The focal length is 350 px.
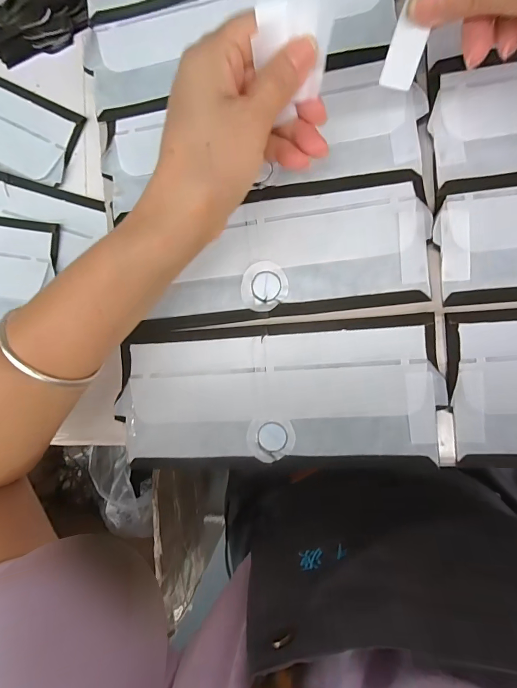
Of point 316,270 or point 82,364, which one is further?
point 316,270

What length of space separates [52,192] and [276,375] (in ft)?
0.85

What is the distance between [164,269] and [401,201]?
176 mm

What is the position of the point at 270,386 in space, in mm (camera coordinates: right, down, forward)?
(9, 32, 266)

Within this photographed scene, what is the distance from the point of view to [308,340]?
0.26 metres

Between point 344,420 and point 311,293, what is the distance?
96mm

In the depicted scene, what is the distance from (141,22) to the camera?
0.28m

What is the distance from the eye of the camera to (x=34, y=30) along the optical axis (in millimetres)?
302

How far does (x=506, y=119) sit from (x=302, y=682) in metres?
0.37

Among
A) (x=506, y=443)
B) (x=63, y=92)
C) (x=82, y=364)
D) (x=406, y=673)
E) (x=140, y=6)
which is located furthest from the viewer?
(x=63, y=92)

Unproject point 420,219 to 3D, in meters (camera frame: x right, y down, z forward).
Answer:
(0.115, -0.088, 0.249)

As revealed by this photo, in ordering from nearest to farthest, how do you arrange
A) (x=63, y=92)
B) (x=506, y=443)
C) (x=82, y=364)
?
(x=82, y=364)
(x=506, y=443)
(x=63, y=92)

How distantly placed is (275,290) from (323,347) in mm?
56

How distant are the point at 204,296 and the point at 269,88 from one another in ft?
0.46

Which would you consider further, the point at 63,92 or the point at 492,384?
the point at 63,92

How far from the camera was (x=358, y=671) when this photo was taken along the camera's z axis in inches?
6.90

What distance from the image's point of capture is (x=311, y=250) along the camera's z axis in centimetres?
26.2

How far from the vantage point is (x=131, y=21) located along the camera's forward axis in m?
0.28

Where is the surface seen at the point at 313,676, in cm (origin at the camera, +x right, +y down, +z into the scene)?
(2.9, 17.4, 18.3)

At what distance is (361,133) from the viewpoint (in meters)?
0.26

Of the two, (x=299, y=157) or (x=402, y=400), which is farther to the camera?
(x=402, y=400)

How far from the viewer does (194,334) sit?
0.903ft

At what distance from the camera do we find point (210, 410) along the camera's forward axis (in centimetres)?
27.3
